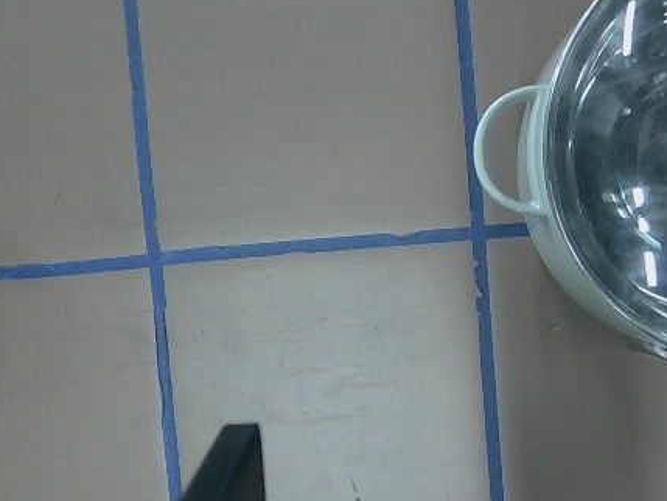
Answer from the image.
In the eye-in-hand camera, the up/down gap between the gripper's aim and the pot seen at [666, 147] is 0.05 m up.
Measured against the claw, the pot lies right.
